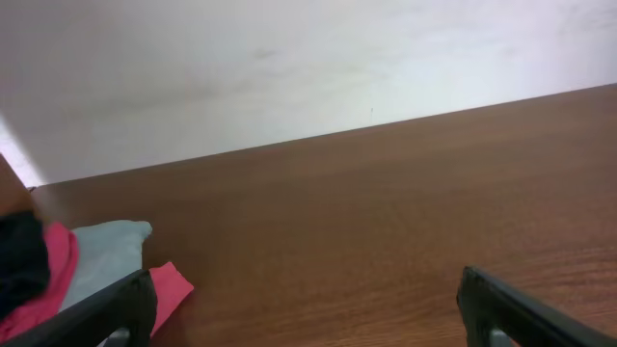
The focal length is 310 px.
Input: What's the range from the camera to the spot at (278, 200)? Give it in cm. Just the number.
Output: 45.1
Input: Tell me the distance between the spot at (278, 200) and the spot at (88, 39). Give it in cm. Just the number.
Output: 42.4
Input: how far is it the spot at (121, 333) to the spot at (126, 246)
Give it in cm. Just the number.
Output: 28.5
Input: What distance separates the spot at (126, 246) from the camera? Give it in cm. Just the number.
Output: 32.6
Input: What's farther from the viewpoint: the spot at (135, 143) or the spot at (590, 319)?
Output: spot at (135, 143)
